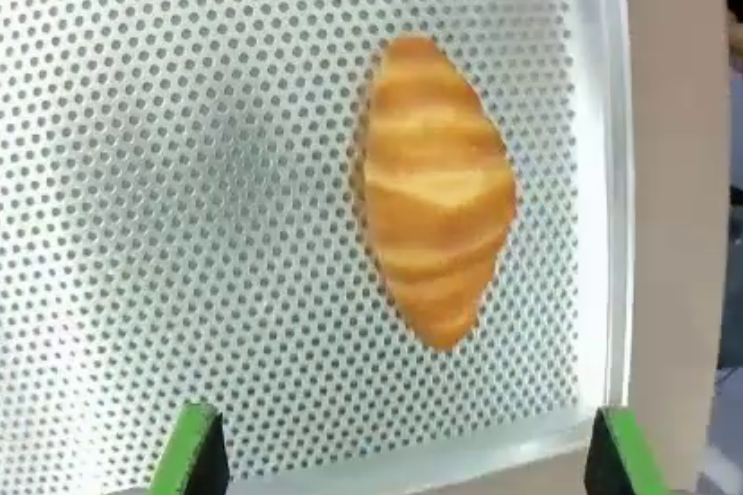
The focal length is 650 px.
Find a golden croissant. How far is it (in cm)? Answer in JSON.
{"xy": [437, 191], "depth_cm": 26.7}
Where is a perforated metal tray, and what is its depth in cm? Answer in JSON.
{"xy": [103, 153], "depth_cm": 27.2}
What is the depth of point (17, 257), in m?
0.270
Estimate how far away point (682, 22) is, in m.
0.335
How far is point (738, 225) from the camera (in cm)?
98.9
